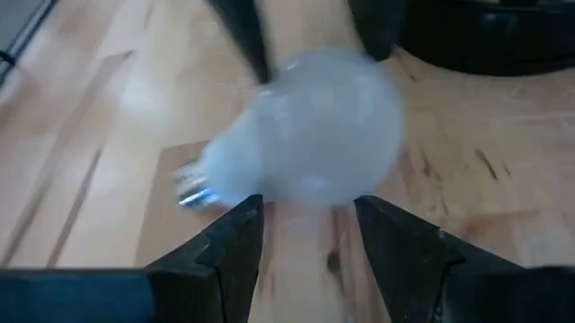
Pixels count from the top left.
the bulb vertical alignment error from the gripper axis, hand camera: 1.0 inches up.
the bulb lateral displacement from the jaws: 0.2 inches left.
